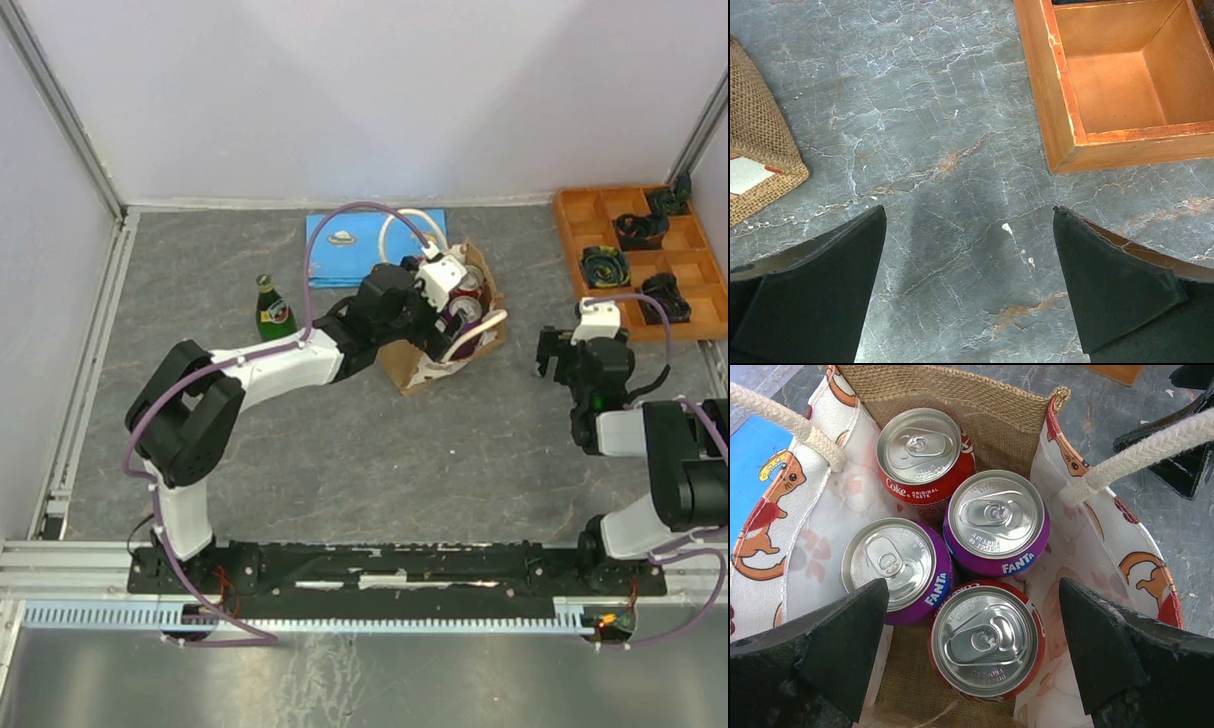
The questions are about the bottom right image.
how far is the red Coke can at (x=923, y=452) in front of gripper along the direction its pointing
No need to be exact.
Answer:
About 8 cm.
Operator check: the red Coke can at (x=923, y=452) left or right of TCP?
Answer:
Left, I think.
